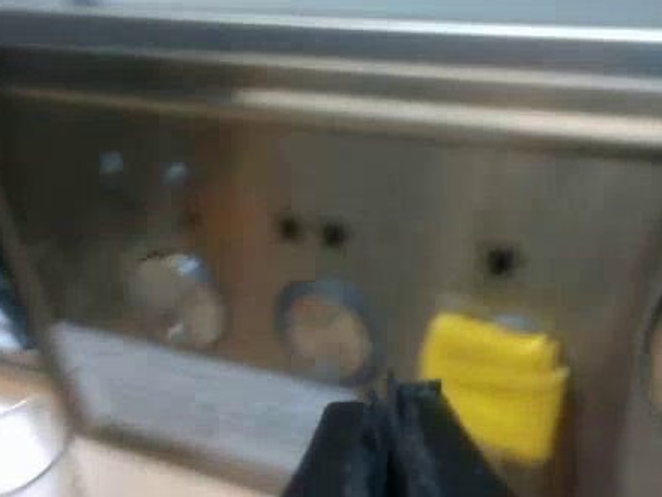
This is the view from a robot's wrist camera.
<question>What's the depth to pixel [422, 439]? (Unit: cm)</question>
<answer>approx. 9.8cm</answer>
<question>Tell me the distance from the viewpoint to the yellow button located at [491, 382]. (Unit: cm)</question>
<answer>approx. 13.0cm</answer>
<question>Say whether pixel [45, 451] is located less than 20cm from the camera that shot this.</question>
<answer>no</answer>
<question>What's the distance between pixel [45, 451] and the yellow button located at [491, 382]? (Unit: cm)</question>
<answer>approx. 31.1cm</answer>
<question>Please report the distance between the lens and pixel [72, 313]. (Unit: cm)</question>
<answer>approx. 17.3cm</answer>
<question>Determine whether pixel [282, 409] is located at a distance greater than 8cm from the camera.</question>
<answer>yes</answer>
